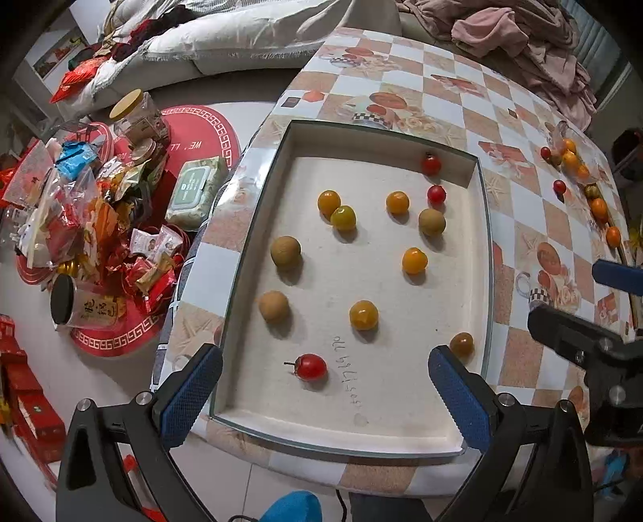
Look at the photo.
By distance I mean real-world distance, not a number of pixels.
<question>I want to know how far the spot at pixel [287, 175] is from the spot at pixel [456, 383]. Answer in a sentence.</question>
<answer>My estimate is 0.235 m.</answer>
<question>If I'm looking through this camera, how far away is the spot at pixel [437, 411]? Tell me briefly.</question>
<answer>Looks like 0.179 m.</answer>
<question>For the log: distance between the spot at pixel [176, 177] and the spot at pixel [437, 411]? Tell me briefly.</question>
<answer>About 0.653 m apart.</answer>
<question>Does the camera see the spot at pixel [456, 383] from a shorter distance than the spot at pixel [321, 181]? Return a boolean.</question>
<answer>true</answer>
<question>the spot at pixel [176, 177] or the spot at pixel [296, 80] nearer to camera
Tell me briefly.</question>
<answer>Should be the spot at pixel [296, 80].</answer>
